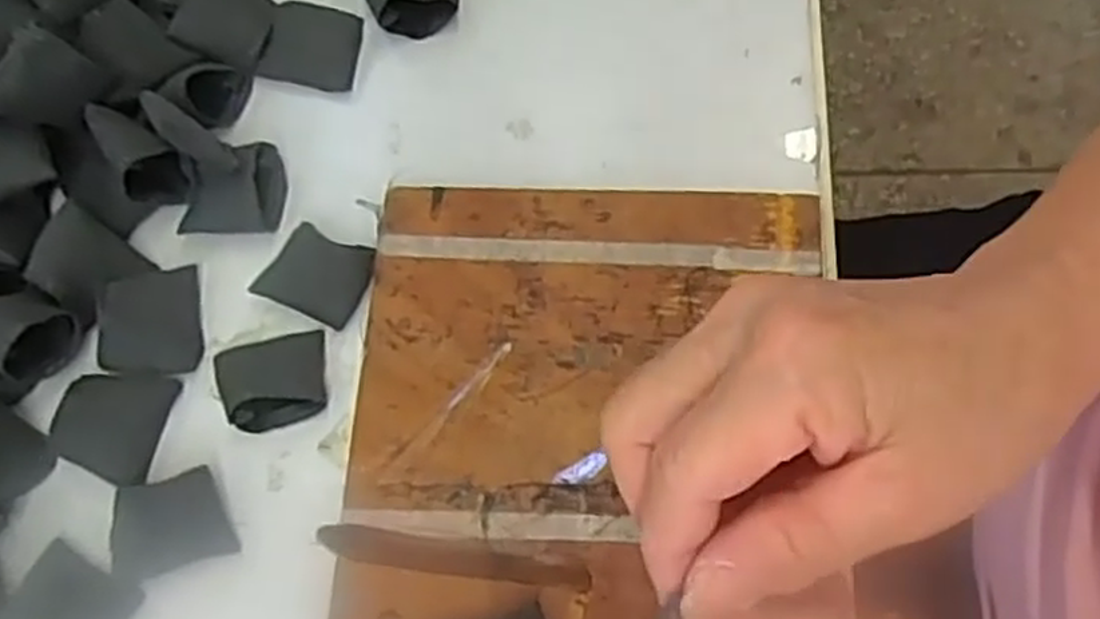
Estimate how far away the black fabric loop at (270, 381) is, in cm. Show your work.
Opposite edges: (218, 395), (325, 370)
Real size ≈ 4.2 cm
Size in the image = √((325 - 218)² + (395 - 370)²) = 110 px
Focal length ≈ 960 px
Depth = focal length × real size / size in the image = 960 × 4.2 / 110 = 36.7 cm
